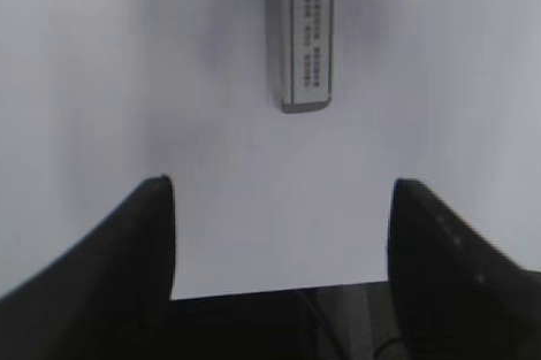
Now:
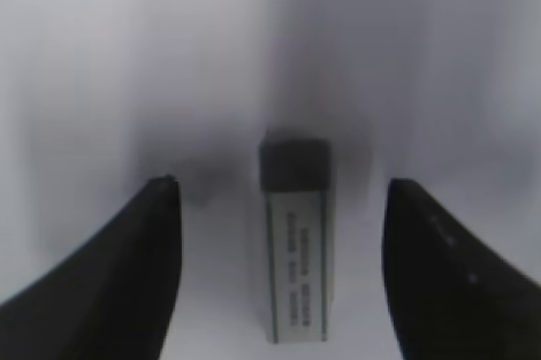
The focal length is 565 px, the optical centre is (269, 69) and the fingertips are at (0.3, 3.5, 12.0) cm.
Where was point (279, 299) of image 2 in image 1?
[296, 60]
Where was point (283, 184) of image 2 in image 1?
out of view
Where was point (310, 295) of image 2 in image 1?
[320, 58]
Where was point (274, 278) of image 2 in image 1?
[293, 41]
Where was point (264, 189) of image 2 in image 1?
out of view
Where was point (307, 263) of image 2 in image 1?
[319, 28]
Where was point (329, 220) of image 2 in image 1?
out of view
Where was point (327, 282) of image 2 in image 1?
[332, 48]
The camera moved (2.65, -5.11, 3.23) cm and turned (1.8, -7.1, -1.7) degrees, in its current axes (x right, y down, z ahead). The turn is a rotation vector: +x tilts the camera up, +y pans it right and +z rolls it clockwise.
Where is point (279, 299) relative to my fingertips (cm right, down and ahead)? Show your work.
Match in image 1: (296, 60)
Lens distortion: small
Without the rotation = (296, 60) rotated by (-1.8, 7.1, 1.7) degrees = (367, 80)
Disparity in y = 80 - 299 = -219 px
Pixels from centre = 80 - 69 = 11 px
Depth = (focal length · move down - pixels from centre · move ahead) / disparity = (565 · (-5.11) - 11 · 3.23) / (-219) = (-2887.15 - 35.53) / (-219) = -2922.68 / (-219) = 13.3 cm
Right of the camera = (x - centre x) · depth / focal length = (279 - 269) · 13.3 / 565 = 0.2 cm
Down from the camera = (y - centre y) · depth / focal length = (299 - 69) · 13.3 / 565 = 5.4 cm
Offset = (right, down, depth) - fingertips = (0.2, 5.4, 13.3) - (0.3, 3.5, 12.0) = (-0.1, 1.9, 1.3) cm
Between the fingers? no
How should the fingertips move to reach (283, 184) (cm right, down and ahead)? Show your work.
Match in image 1: out of view, so can't triangulate
Depth by eye ≈ 12.3 cm
Right of the camera = (x - centre x) · depth / focal length = (283 - 269) · 12.3 / 565 = 0.3 cm
Down from the camera = (y - centre y) · depth / focal length = (184 - 69) · 12.3 / 565 = 2.5 cm
Offset = (right, down, depth) - fingertips = (0.3, 2.5, 12.3) - (0.3, 3.5, 12.0) = (0.0, -1.0, 0.3) cm
Between the fingers? maybe
